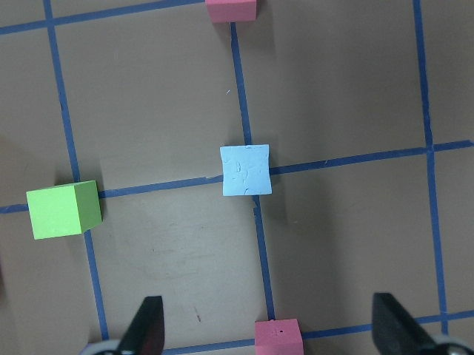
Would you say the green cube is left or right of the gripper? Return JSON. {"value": "left"}
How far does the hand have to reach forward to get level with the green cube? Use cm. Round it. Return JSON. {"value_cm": 27}
